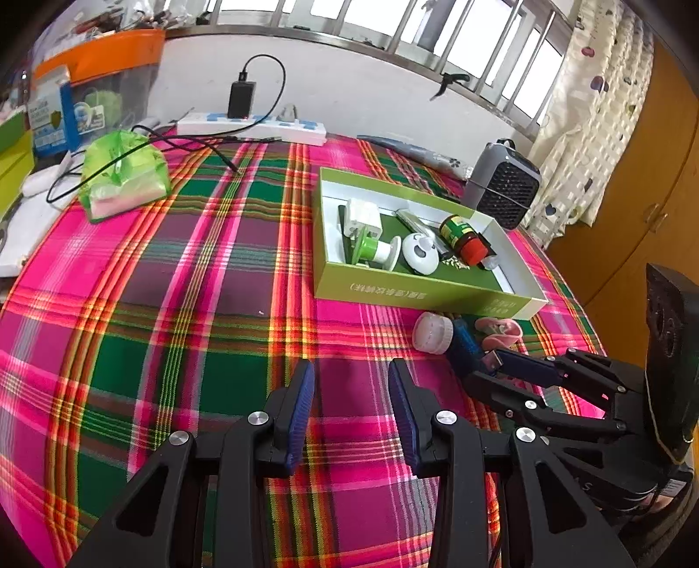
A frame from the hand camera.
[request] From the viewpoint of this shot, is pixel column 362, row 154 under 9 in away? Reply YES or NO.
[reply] NO
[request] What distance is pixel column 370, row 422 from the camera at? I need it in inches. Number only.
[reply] 5.5
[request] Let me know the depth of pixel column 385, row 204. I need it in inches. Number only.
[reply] 11.5
